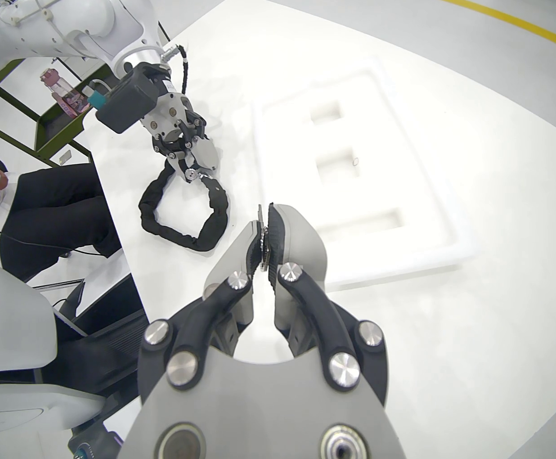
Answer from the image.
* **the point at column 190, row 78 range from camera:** 0.474 m
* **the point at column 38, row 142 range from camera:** 0.857 m
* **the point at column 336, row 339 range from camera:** 0.065 m
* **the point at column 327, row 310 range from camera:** 0.073 m
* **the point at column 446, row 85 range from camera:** 0.302 m
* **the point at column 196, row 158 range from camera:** 0.322 m
